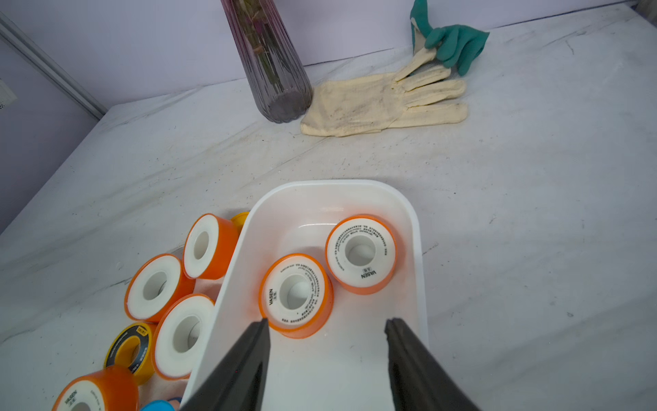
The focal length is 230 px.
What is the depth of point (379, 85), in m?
0.388
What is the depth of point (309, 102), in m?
0.406
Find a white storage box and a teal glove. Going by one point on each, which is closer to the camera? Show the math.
White storage box: pixel (331, 183), depth ≈ 23.3 cm
Teal glove: pixel (459, 39), depth ≈ 33.7 cm
Compare the depths: 23.3 < 33.7
Closer to the camera: white storage box
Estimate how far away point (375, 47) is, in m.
0.454
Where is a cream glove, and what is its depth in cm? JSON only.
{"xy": [373, 103], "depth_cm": 36.8}
